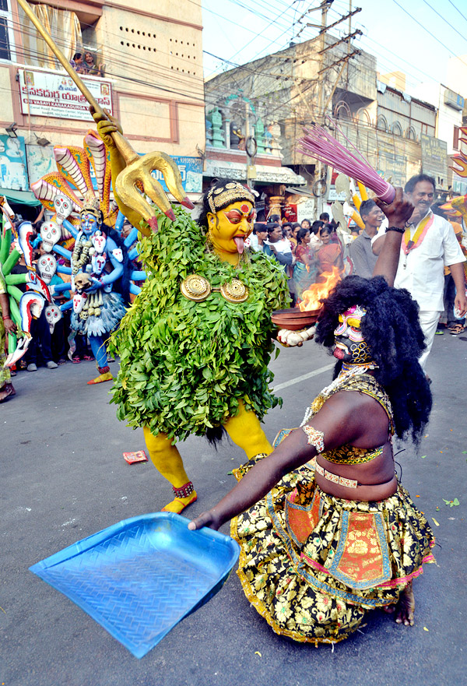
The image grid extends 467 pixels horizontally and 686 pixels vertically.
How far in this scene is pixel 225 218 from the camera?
2.88 meters

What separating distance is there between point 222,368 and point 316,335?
0.68m

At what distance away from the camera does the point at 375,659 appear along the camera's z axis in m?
2.05

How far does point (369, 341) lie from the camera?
2.01 meters

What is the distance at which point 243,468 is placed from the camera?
247 centimetres

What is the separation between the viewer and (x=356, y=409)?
6.34ft

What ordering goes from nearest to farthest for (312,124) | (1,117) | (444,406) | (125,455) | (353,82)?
(312,124), (125,455), (444,406), (1,117), (353,82)

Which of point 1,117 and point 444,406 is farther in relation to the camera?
point 1,117

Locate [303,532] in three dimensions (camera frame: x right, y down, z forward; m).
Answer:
(0.32, 0.88, 2.27)

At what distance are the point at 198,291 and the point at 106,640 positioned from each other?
1781 mm

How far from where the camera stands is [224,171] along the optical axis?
17.7 m

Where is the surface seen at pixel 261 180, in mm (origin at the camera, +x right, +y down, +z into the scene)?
(1079, -6352, 19125)

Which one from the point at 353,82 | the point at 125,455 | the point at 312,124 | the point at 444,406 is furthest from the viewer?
the point at 353,82

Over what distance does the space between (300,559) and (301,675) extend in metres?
0.43

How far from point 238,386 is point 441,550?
1.48 m

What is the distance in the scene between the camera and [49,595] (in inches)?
102

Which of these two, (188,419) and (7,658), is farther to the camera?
(188,419)

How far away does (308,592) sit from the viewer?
206cm

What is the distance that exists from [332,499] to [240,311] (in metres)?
1.13

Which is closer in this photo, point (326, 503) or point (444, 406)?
point (326, 503)

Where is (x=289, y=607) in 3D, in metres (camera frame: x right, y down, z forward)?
(0.23, 1.11, 2.05)

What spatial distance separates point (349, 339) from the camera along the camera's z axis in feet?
6.89

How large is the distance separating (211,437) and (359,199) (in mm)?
4932
